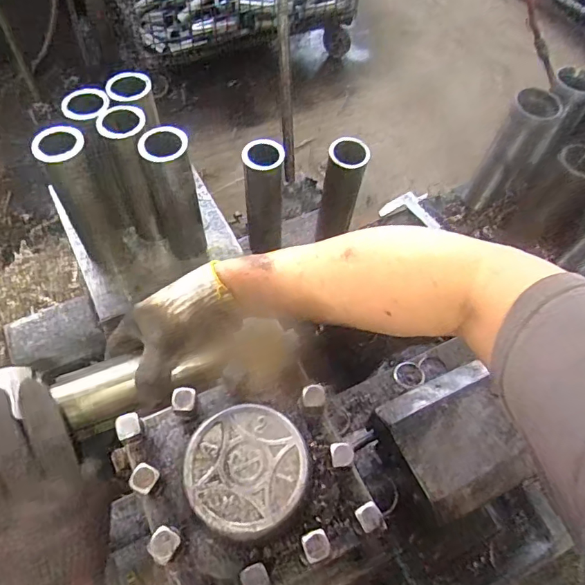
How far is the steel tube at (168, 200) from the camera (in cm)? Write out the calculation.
Endpoints: (160, 126), (183, 259)
Real size ≈ 14.8 cm
Size in the image = √((183 − 160)² + (259 − 126)²) = 135 px
Focal length ≈ 490 px
Depth = focal length × real size / size in the image = 490 × 14.8 / 135 = 53.7 cm
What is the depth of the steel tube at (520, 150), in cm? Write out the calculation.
Endpoints: (544, 89), (478, 212)
Real size ≈ 19.6 cm
Size in the image = √((544 − 478)² + (212 − 89)²) = 140 px
Depth = focal length × real size / size in the image = 490 × 19.6 / 140 = 68.6 cm
